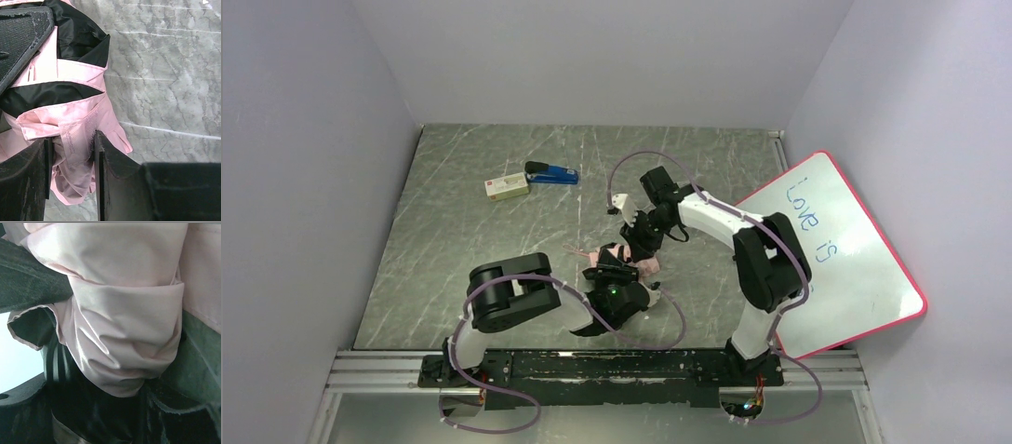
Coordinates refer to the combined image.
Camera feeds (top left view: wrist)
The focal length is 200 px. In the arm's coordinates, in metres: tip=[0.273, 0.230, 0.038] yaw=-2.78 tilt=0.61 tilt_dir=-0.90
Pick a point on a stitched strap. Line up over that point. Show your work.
Stitched strap: pixel (75, 131)
Spot straight below the gripper: (75, 134)
Error right in the picture ≈ 0.006 m
Error up in the picture ≈ 0.011 m
Picture right, in the arm's axes = (cos(yaw), sin(yaw)) = (cos(-2.78), sin(-2.78)) = (-0.935, -0.354)
Picture up, in the arm's axes = (-sin(yaw), cos(yaw)) = (0.354, -0.935)
Move = error right × picture right + error up × picture up = 0.006 × (-0.935, -0.354) + 0.011 × (0.354, -0.935) = (-0.002, -0.012) m
New position = tip + move = (0.273, 0.230) + (-0.002, -0.012) = (0.271, 0.218) m
Length of the move = √((-0.002)² + (-0.012)²) = 0.012 m
Lined up already (within 0.02 m)? 0.012 < 0.02, so yes
